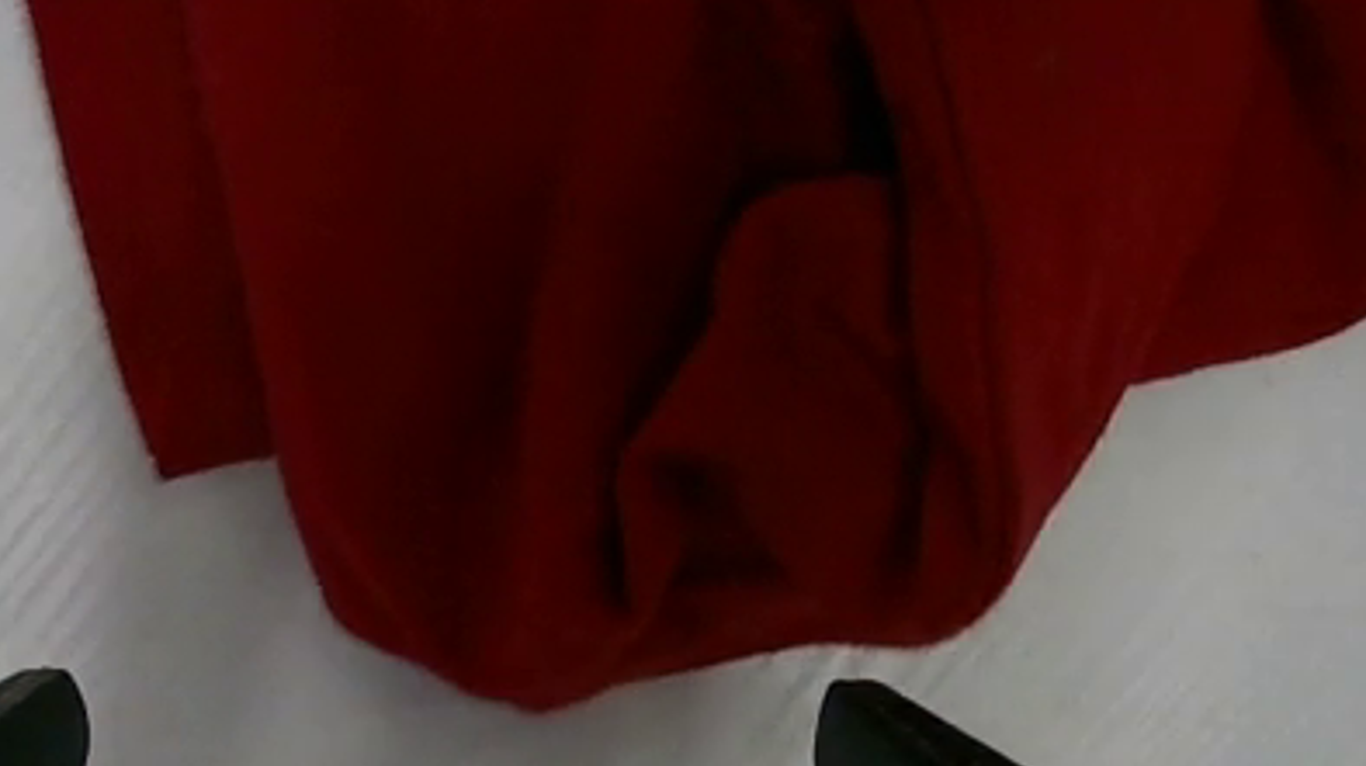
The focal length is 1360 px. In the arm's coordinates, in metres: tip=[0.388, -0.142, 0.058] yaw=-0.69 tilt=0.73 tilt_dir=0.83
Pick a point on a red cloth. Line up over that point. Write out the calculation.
Red cloth: at (670, 140)
Spot straight below the gripper: (448, 672)
Error right in the picture: about 0.025 m
Error up in the picture: about 0.061 m
Picture right, in the arm's axes = (cos(yaw), sin(yaw)) = (cos(-0.69), sin(-0.69)) = (0.771, -0.637)
Picture up, in the arm's axes = (-sin(yaw), cos(yaw)) = (0.637, 0.771)
Move = error right * picture right + error up * picture up = 0.025 * (0.771, -0.637) + 0.061 * (0.637, 0.771) = (0.058, 0.031) m
Goal = tip + move = (0.388, -0.142) + (0.058, 0.031) = (0.446, -0.111) m
Distance to move = sqrt(0.058^2 + 0.031^2) = 0.066 m
Lined up before the move (within 0.02 m)? 0.066 >= 0.02, so no
